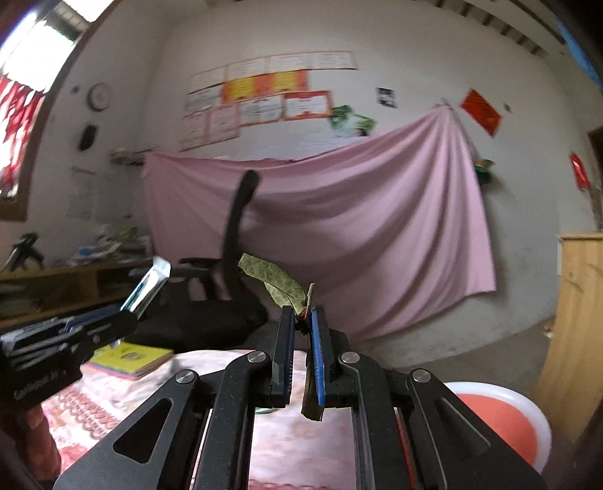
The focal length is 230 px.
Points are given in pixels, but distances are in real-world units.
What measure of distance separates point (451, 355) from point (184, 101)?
7.857 feet

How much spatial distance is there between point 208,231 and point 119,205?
0.708 m

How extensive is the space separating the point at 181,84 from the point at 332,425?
1.980 meters

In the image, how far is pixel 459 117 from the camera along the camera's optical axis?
1.058m

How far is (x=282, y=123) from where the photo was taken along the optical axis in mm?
1157

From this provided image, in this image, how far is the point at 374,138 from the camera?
3.503 ft

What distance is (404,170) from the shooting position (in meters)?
1.071

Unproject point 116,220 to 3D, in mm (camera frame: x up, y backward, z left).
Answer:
(189, -1100, 1126)

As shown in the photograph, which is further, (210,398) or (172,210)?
(172,210)

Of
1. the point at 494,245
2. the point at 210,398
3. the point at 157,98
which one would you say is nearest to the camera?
the point at 210,398

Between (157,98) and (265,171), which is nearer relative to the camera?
(265,171)

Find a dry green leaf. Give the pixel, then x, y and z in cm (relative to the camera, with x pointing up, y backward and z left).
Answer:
(277,281), at (-1.8, -13.8, 1.2)

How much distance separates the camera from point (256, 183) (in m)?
0.772

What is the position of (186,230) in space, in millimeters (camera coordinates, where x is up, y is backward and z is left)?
(108, -1104, 582)

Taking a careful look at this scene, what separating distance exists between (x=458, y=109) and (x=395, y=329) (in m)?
1.474

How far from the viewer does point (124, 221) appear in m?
1.055

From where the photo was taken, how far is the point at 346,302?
1080 mm

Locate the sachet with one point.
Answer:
[149,288]

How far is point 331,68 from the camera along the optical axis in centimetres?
113.1
